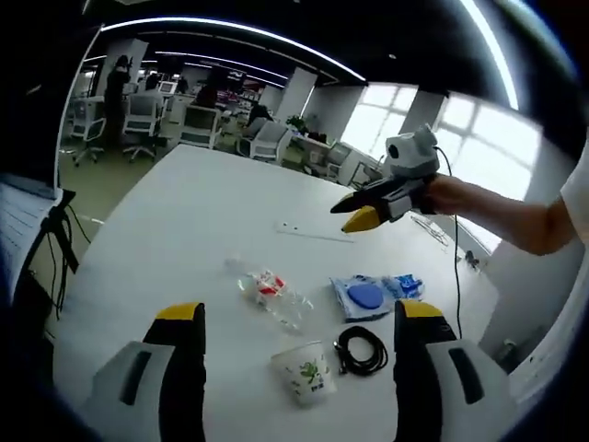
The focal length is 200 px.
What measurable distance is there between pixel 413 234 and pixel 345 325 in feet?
3.068

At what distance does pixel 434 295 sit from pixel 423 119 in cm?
300.8

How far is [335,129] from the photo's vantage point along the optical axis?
185.87 inches

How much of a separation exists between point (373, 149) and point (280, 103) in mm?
3362

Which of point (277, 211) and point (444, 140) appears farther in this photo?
point (444, 140)

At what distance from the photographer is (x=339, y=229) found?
2.248 feet

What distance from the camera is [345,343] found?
0.956 ft

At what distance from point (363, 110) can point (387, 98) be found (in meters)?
0.762

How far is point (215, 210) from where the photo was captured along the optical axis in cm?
49.2

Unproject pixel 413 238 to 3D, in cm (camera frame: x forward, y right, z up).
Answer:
(98.1, 65.8, -11.1)

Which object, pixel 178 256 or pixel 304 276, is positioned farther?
pixel 304 276

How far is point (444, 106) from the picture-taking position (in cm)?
201.7

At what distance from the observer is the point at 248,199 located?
0.615m

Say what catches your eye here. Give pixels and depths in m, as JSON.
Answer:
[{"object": "power strip", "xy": [312, 231], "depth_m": 0.601}, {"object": "paper cup", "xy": [308, 372], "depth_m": 0.187}]

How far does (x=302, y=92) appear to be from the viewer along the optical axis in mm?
4986

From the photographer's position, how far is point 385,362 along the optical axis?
0.854 feet

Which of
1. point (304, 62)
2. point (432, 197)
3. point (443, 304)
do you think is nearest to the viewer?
point (432, 197)

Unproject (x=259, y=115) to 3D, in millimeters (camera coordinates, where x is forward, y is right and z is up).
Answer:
(2316, -537, 1391)
